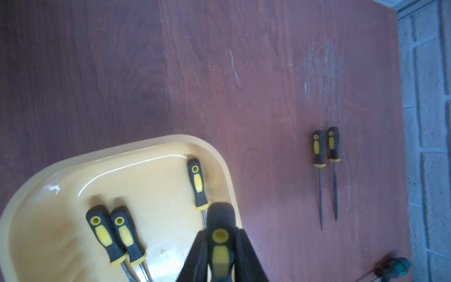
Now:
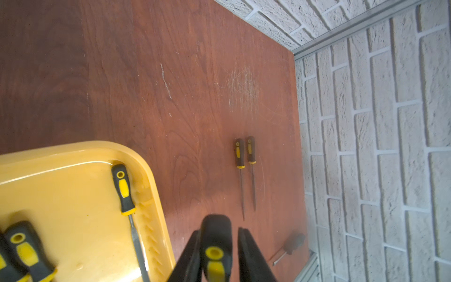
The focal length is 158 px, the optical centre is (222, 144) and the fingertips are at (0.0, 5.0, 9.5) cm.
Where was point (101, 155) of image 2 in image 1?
[179, 149]
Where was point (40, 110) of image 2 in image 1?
[132, 107]
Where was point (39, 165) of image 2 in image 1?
[132, 157]
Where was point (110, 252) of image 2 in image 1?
[186, 244]
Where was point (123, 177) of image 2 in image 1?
[197, 172]
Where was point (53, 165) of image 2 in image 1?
[142, 158]
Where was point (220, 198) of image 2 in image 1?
[294, 200]
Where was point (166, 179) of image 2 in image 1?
[236, 176]
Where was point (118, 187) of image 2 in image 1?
[193, 181]
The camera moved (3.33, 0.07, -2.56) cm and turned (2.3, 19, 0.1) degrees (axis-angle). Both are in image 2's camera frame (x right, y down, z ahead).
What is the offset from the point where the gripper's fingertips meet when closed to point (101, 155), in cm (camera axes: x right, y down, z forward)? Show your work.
Same point in image 1: (179, 149)
Lens distortion: small
Without the rotation = (179, 149) rotated by (-2.3, -19, -0.1) degrees = (114, 157)
Parallax in x = 114 - 101 = 13 px
Pixels from centre = 114 - 222 = -108 px
Depth = (focal length * move right - pixels from centre * move ahead) / parallax = (158 * 3.33 - (-108) * (-2.56)) / 13 = (526.14 - 276.48) / 13 = 249.66 / 13 = 19.2 cm
Right of the camera = (x - centre x) * depth / focal length = (101 - 222) * 19.2 / 158 = -14.7 cm
Down from the camera = (y - centre y) * depth / focal length = (155 - 144) * 19.2 / 158 = 1.3 cm
From the fingertips = (right, down, depth) - fingertips = (-14.7, 1.3, 19.2) - (0.0, 5.0, 9.5) = (-14.7, -3.7, 9.7) cm
Between the fingers? no
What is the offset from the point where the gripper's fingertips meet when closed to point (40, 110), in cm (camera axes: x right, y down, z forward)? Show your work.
Same point in image 1: (132, 107)
Lens distortion: small
Without the rotation = (132, 107) rotated by (-2.3, -19, -0.1) degrees = (44, 103)
Parallax in y = 103 - 110 = -7 px, too small to triangulate
Depth by eye: about 16.9 cm
Right of the camera: about -19.6 cm
Down from the camera: about -3.4 cm
From the fingertips = (right, down, depth) - fingertips = (-19.6, -3.4, 16.9) - (0.0, 5.0, 9.5) = (-19.6, -8.4, 7.4) cm
Between the fingers? no
